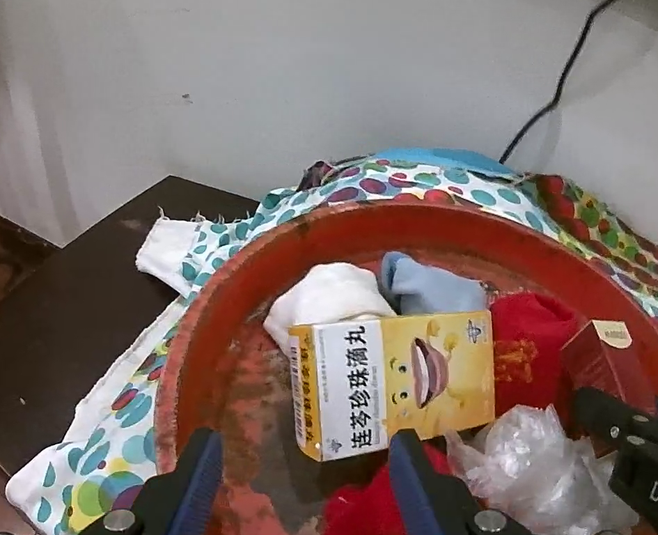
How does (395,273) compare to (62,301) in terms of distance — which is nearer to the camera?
(395,273)

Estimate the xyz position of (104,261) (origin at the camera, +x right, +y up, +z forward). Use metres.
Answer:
(-0.285, 0.014, 0.492)

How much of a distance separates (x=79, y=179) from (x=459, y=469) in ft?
3.107

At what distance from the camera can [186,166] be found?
0.664m

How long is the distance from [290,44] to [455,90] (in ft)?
0.676

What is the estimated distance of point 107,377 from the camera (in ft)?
1.186

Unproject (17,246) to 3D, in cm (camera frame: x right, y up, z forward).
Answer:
(-100.1, 10.3, 111.4)

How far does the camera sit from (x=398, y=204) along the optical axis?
0.987ft

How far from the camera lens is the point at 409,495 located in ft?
0.293

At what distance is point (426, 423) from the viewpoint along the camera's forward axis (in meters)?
0.158

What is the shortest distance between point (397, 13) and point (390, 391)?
1.358 feet

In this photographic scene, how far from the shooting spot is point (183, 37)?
0.525 meters

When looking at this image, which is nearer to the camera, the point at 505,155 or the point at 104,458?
the point at 104,458

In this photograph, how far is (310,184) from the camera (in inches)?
18.11

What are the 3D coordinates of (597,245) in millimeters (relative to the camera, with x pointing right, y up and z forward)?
(284, 32, 387)

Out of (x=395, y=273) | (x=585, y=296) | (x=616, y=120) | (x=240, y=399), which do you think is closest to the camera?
(x=240, y=399)

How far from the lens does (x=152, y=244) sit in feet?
1.698

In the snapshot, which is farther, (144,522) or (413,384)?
(413,384)

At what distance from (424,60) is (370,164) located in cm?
15.1

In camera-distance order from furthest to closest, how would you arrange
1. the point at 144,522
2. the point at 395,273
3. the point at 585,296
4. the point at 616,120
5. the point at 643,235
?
the point at 643,235, the point at 616,120, the point at 585,296, the point at 395,273, the point at 144,522

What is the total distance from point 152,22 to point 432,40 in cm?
41.0

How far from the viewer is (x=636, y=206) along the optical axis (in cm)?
38.9

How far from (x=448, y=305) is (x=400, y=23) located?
1.143 feet
